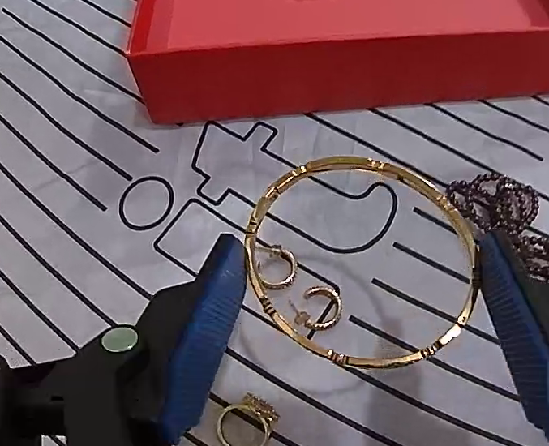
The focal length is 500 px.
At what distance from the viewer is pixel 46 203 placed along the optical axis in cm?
22.4

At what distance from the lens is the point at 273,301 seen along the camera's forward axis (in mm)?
202

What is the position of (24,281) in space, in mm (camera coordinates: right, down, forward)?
(-114, 32, 208)

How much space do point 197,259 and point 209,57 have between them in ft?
0.28

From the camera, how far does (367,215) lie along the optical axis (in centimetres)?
21.5

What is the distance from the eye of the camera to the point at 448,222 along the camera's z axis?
0.21m

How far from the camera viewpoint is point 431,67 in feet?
0.69

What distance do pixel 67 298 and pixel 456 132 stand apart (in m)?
0.20

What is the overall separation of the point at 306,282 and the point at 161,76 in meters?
0.11

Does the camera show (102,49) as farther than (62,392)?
Yes

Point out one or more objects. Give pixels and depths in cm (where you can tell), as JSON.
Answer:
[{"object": "red tray", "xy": [358, 89], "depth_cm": 22.2}, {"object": "gold bangle", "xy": [368, 260]}]

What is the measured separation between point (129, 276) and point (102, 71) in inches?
4.78

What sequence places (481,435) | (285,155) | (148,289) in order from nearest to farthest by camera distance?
(481,435)
(148,289)
(285,155)

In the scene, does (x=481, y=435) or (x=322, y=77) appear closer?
(x=481, y=435)

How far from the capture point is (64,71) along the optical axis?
0.26m

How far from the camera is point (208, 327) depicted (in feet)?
0.34

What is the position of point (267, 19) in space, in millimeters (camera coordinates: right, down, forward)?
(-6, -115, 268)

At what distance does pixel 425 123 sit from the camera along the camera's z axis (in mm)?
231
